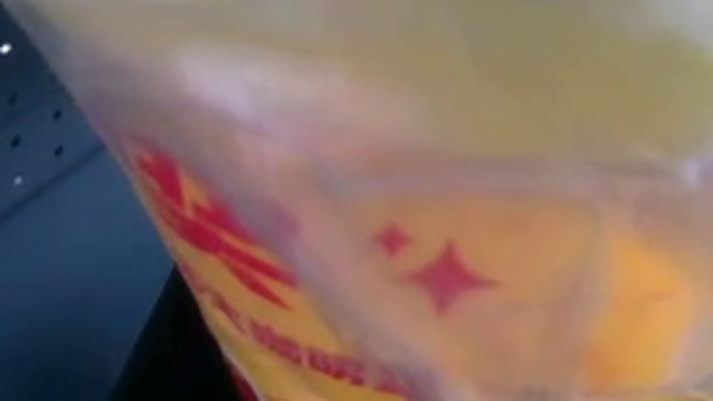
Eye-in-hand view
Report the depth value at the spot at x=24, y=171. Give it in cm. Reply in plain English.
The spot at x=24, y=171 sits 40 cm from the camera.

Report the depth value at the spot at x=137, y=255. Give it in cm. Reply in plain English.
The spot at x=137, y=255 sits 40 cm from the camera.

Report the depth value at the spot at x=30, y=127. Give it in cm. Reply in plain English.
The spot at x=30, y=127 sits 39 cm from the camera.

Report the depth value at the spot at x=17, y=378. Give it in cm. Reply in plain English.
The spot at x=17, y=378 sits 35 cm from the camera.

Report the depth value at the spot at x=64, y=376. Give it in cm. Reply in plain English.
The spot at x=64, y=376 sits 36 cm from the camera.

Report the depth value at the spot at x=40, y=397. Give it in cm. Reply in plain English.
The spot at x=40, y=397 sits 35 cm from the camera.

For this image, determine the depth of the spot at x=11, y=226. Give it in cm. Reply in plain English.
Looking through the camera, the spot at x=11, y=226 is about 40 cm away.

Estimate the distance that separates the spot at x=64, y=376 and the spot at x=137, y=255. Give it in cm. Reply in plain English.
The 3D distance between the spot at x=64, y=376 and the spot at x=137, y=255 comes to 7 cm.

